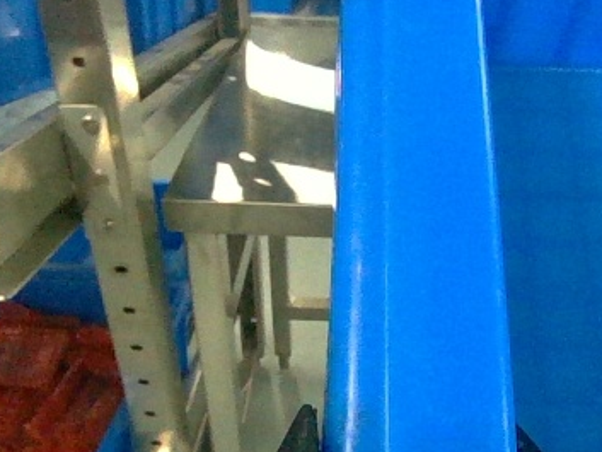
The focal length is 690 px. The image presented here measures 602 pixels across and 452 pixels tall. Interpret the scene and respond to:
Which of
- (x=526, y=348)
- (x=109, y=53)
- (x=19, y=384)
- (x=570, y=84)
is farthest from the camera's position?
(x=19, y=384)

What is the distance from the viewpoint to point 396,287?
8.2cm

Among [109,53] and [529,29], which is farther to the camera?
[109,53]

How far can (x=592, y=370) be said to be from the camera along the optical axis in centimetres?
23.2

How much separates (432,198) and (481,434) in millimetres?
30

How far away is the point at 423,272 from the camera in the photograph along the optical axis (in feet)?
0.270

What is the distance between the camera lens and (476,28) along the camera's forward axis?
0.100m

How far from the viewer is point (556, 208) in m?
0.265

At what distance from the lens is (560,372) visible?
0.763ft

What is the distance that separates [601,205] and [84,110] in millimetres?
433

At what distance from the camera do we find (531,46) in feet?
0.914

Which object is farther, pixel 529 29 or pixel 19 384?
pixel 19 384

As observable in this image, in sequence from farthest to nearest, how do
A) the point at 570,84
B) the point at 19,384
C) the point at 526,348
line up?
the point at 19,384, the point at 570,84, the point at 526,348

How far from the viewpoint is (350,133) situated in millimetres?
108

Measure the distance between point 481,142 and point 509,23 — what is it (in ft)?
0.644

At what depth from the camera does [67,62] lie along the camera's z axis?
564 mm

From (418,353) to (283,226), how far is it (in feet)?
2.020

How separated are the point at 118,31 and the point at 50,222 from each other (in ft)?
0.538

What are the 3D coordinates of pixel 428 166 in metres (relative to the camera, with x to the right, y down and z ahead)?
(0.017, -0.008, 0.089)

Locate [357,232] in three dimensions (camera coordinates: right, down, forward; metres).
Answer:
(0.008, 0.001, 0.094)

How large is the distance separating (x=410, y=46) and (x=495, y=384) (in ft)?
0.164

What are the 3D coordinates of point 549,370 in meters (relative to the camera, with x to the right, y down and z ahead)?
(0.087, 0.050, 0.233)

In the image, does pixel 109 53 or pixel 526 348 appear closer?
pixel 526 348
